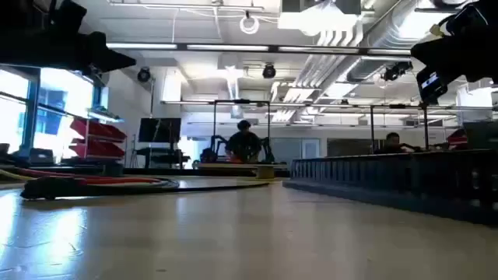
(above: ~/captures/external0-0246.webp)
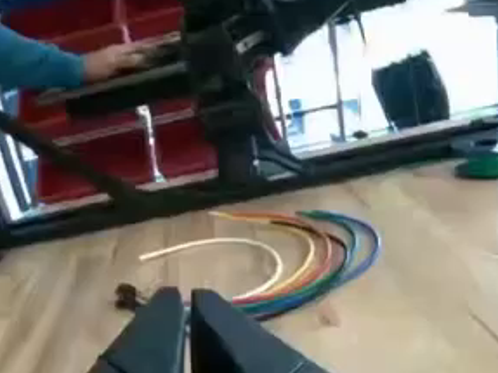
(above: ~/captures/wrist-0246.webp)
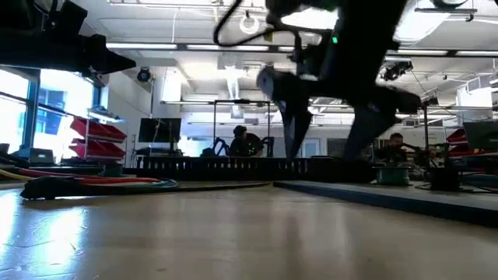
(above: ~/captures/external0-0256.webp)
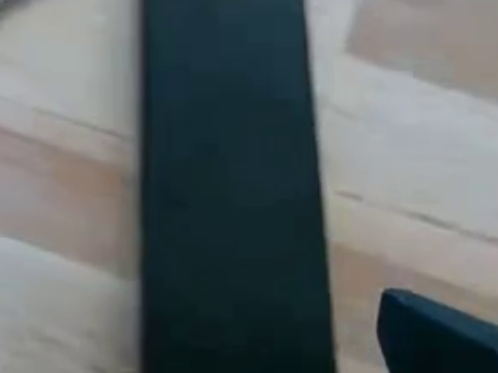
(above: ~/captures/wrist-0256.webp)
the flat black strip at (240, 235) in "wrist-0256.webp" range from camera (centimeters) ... 14.9
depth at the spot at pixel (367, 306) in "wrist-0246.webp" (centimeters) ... 46.2
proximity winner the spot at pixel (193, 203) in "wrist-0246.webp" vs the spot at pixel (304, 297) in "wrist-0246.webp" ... spot at pixel (304, 297) in "wrist-0246.webp"
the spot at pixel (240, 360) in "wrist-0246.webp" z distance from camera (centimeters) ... 7.4
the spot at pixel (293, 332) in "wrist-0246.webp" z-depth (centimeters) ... 44.1
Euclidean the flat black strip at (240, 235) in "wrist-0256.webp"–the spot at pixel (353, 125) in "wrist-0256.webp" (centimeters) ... 4.8
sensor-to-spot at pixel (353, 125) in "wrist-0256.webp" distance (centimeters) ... 17.0
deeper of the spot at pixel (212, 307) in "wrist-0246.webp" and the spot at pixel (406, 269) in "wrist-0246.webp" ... spot at pixel (406, 269) in "wrist-0246.webp"
